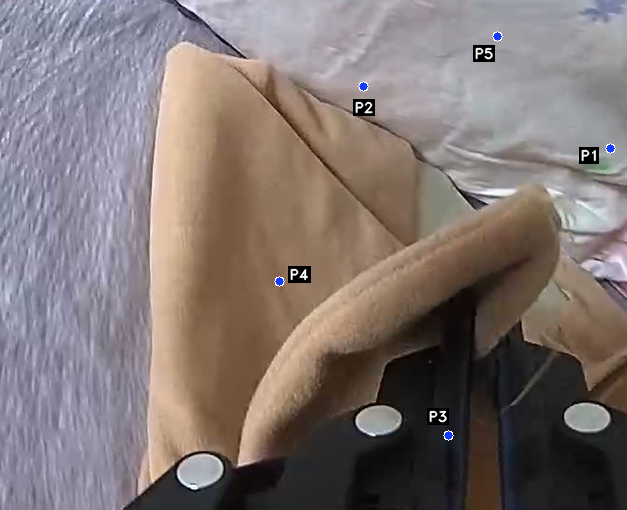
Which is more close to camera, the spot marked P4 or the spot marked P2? the spot marked P4
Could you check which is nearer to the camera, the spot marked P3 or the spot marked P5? the spot marked P3
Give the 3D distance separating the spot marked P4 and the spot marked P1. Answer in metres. ~0.215 m
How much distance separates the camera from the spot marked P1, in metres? ~0.290 m
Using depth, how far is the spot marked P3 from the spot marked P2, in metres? ~0.183 m
